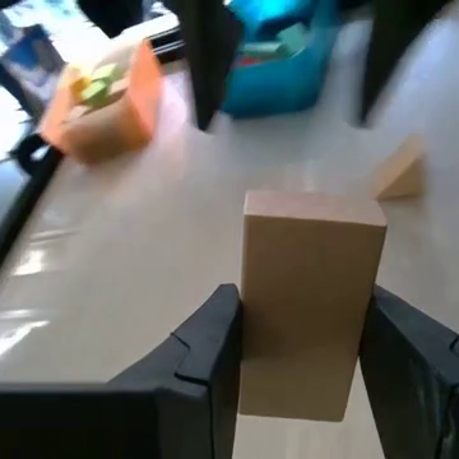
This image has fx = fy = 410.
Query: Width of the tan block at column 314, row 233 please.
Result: About 2.7 cm.
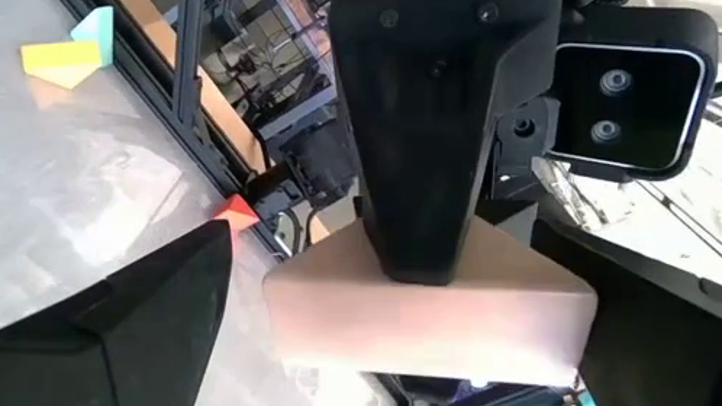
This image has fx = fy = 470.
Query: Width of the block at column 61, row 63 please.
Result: About 3.7 cm.
